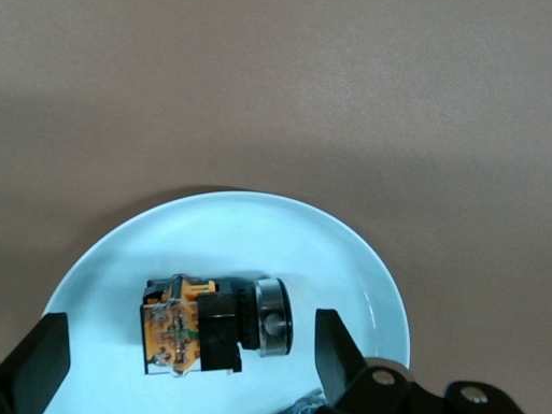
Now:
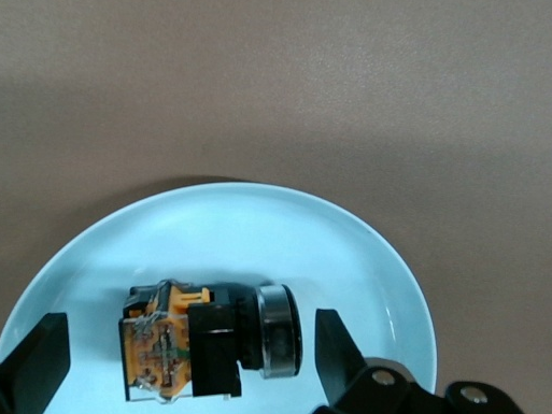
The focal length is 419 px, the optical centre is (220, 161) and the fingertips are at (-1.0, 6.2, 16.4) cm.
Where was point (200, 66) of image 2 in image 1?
[207, 93]
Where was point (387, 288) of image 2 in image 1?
[368, 284]
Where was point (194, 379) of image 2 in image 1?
[202, 356]
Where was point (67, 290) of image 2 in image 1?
[95, 282]
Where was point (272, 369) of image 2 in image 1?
[267, 348]
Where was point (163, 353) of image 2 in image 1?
[176, 333]
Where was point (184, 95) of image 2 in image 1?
[193, 117]
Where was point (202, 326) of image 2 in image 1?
[209, 311]
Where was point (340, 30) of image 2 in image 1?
[326, 62]
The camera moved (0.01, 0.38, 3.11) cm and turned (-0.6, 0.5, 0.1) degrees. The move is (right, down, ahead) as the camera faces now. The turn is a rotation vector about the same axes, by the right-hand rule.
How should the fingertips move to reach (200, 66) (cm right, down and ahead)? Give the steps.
Same point in image 1: (207, 93)
Lens distortion: small
Corrected for the turn = (207, 93) rotated by (0.6, -0.5, -0.1) degrees = (203, 88)
Disparity in y = 88 − 66 = 22 px
Pixels from centre = 88 − 161 = -73 px
Depth = (focal length × move down − pixels from centre × move ahead) / disparity = (419 × 0.38 − (-73) × 3.11) / 22 = (159.22 − (-227.03)) / 22 = 386.25 / 22 = 17.6 cm
Right of the camera = (x − centre x) × depth / focal length = (200 − 220) × 17.6 / 419 = -0.8 cm
Down from the camera = (y − centre y) × depth / focal length = (66 − 161) × 17.6 / 419 = -4.0 cm
Offset = (right, down, depth) − fingertips = (-0.8, -4.0, 17.6) − (-1.0, 6.2, 16.4) = (0.2, -10.2, 1.2) cm
Between the fingers? no
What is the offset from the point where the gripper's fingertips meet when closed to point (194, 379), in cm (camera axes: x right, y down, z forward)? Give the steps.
Same point in image 1: (202, 356)
Lens distortion: small
Corrected for the turn = (202, 356) rotated by (0.6, -0.5, -0.1) degrees = (199, 351)
Disparity in y = 351 − 379 = -28 px
Pixels from centre = 351 − 161 = 190 px
Depth = (focal length × move down − pixels from centre × move ahead) / disparity = (419 × 0.38 − 190 × 3.11) / (-28) = (159.22 − 590.9) / (-28) = -431.68 / (-28) = 15.4 cm
Right of the camera = (x − centre x) × depth / focal length = (194 − 220) × 15.4 / 419 = -1.0 cm
Down from the camera = (y − centre y) × depth / focal length = (379 − 161) × 15.4 / 419 = 8.0 cm
Offset = (right, down, depth) − fingertips = (-1.0, 8.0, 15.4) − (-1.0, 6.2, 16.4) = (0.0, 1.8, -1.0) cm
Between the fingers? maybe
